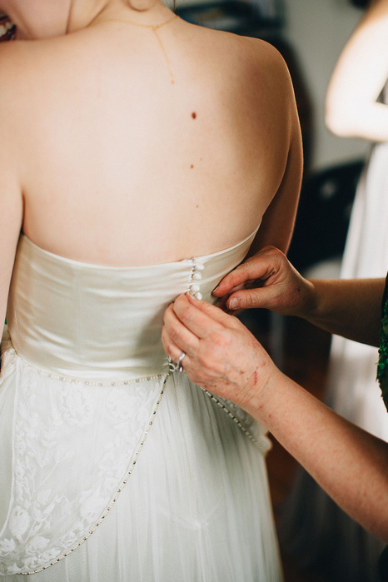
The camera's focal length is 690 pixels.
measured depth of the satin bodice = 0.80 m
